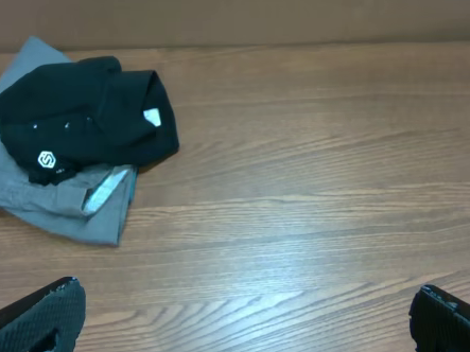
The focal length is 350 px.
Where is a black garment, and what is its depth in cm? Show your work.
Position in the image: (73, 125)
Edges: (0, 135), (168, 99)
Size in the image = √((168 - 0)² + (135 - 99)²) = 172 px
Real size ≈ 25.3 cm
Depth = focal length × real size / size in the image = 350 × 25.3 / 172 = 51.5 cm
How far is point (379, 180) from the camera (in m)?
0.641
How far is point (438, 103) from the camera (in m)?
0.745
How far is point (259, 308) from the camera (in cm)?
51.8
